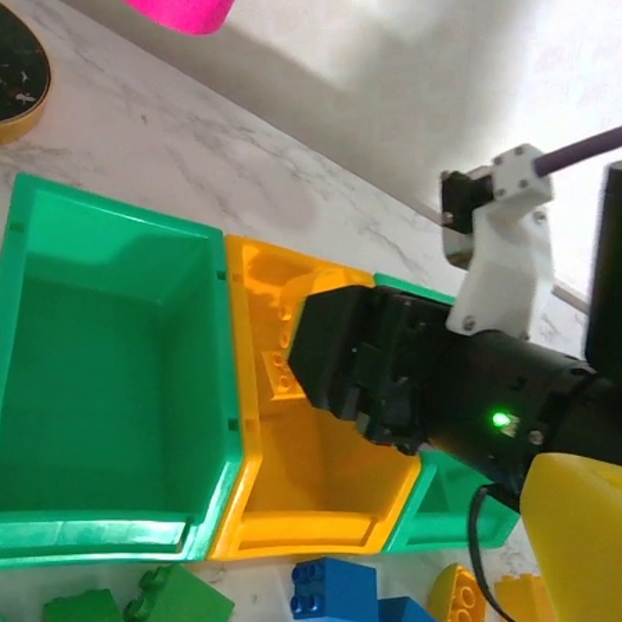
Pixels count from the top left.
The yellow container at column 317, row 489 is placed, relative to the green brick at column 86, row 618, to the right in this shot.
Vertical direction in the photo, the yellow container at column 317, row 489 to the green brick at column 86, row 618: down.
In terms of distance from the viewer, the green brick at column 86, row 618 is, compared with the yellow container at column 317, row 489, closer.
